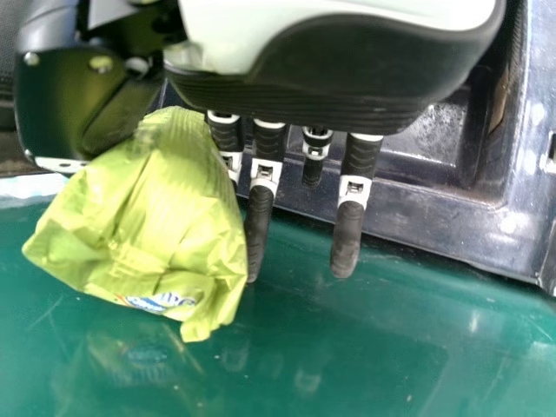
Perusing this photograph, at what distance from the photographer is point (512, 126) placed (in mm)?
182

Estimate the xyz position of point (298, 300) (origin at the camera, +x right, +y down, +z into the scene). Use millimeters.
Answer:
(-2, 41, 133)

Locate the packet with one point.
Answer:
[148,217]

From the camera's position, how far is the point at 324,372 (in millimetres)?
89

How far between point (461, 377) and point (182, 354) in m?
0.089

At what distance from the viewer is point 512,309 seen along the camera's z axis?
148 mm

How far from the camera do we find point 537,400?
0.077 metres

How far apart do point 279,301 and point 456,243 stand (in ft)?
0.409

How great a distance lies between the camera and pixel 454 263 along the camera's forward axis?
20.3 cm

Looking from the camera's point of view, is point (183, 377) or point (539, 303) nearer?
point (183, 377)

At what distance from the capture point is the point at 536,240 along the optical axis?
167 mm

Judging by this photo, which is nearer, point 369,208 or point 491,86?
point 369,208

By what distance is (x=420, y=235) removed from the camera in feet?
0.660

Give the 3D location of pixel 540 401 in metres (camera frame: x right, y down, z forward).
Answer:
(0.078, 0.065, 0.076)

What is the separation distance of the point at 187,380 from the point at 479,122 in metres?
0.469

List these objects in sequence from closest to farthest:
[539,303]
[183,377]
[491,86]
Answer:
[183,377] < [539,303] < [491,86]

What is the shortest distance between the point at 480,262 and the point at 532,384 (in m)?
0.107

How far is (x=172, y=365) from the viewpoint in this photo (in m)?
0.079
